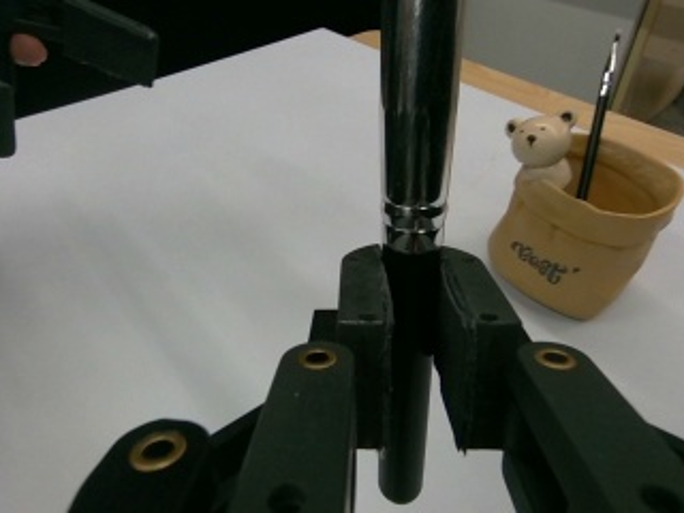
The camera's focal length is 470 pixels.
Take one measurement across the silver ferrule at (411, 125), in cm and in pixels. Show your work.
Physical size ≈ 1.1 cm
Edge pixels: (384, 125), (454, 127)
Size in the image = sqrt((454 - 384)^2 + (127 - 125)^2) = 70 px
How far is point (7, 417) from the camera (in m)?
0.225
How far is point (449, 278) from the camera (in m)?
0.087
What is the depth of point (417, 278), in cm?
8.4
